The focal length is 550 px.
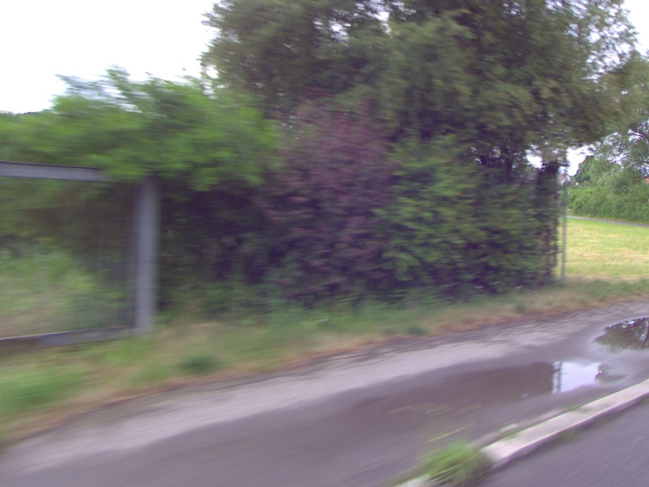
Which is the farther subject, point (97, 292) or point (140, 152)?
point (97, 292)

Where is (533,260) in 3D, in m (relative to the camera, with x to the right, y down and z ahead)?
(3.52, 0.28, 9.05)

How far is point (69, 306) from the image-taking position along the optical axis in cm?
647

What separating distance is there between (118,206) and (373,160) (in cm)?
299

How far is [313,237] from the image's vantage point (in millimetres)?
6788

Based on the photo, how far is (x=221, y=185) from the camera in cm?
641

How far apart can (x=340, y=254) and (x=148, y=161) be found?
2340mm

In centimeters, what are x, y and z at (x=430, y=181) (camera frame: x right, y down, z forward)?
(144, -81, 740)

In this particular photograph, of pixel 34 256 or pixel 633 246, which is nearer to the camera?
pixel 34 256

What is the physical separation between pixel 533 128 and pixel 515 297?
2375mm

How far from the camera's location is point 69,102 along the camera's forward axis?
20.4 feet

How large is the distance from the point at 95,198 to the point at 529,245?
6.72m

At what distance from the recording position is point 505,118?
758 cm

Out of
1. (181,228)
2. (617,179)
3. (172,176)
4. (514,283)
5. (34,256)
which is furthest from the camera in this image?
(617,179)

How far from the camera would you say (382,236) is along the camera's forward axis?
706cm

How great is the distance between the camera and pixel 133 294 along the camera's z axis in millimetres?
6274

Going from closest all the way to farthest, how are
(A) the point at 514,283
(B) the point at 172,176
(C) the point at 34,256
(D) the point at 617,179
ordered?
1. (C) the point at 34,256
2. (B) the point at 172,176
3. (A) the point at 514,283
4. (D) the point at 617,179

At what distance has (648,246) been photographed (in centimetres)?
2136

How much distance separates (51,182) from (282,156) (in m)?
2.36

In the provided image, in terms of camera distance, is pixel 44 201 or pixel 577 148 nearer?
pixel 44 201

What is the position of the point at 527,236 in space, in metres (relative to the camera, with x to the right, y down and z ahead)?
(3.39, -0.10, 8.92)

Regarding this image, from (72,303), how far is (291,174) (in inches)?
105

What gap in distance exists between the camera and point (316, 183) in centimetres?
656
